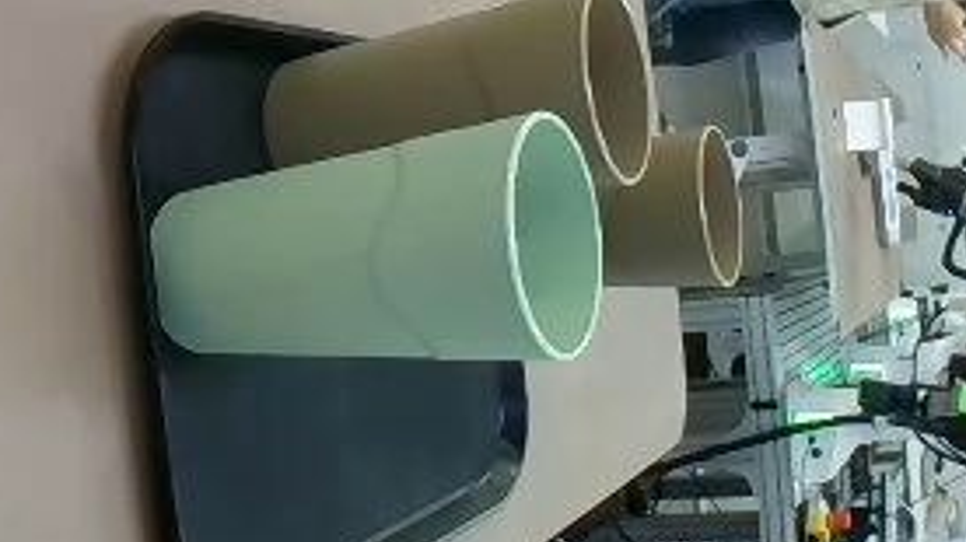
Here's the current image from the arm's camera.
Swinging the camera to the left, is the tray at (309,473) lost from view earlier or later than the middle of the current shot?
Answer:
Later
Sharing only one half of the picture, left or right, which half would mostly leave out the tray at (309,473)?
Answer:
Right
